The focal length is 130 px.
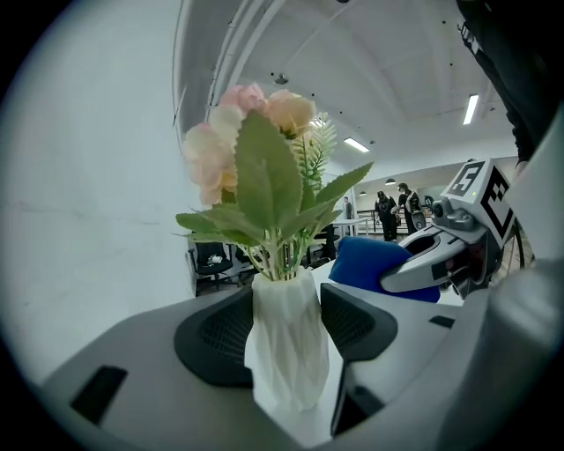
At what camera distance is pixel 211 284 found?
77.22 inches

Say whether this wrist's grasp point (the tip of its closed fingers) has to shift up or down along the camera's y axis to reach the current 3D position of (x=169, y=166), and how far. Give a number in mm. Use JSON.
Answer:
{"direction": "up", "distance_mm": 589}

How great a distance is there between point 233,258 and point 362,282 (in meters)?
2.474

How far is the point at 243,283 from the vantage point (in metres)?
2.027

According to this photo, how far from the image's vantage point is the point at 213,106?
137.4 cm

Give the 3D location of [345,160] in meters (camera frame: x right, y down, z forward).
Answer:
(2.551, -2.567, 4.924)

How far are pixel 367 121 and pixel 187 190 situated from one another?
4869 millimetres

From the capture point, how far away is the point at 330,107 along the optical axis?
104.04 inches

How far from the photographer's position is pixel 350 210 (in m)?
4.858

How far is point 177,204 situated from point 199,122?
1880 millimetres

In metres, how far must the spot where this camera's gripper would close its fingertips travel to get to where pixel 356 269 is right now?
0.078

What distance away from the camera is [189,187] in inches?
78.99

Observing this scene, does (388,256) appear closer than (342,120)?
Yes

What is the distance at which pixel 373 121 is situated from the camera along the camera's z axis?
9.473ft

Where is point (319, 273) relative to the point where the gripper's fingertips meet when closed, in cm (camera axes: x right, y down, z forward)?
(15.3, 17.8, 46.2)

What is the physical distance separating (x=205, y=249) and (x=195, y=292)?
0.676 metres

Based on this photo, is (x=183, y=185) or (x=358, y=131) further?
(x=358, y=131)

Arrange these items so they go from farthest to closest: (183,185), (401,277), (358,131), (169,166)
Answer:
(358,131), (183,185), (169,166), (401,277)

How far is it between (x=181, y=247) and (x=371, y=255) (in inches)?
70.98

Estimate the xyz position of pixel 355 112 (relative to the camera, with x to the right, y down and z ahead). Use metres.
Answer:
(1.932, -2.994, 2.721)

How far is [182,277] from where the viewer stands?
1123 millimetres

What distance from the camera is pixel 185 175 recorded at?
1985 mm

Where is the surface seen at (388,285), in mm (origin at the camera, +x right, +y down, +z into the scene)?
(116, 71, 118)

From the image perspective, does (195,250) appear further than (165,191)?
Yes

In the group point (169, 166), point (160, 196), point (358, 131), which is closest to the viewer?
point (160, 196)

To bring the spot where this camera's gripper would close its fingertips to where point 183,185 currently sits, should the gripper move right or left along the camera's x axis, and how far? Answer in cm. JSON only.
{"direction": "left", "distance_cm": 167.0}

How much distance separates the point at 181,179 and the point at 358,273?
2.300 metres
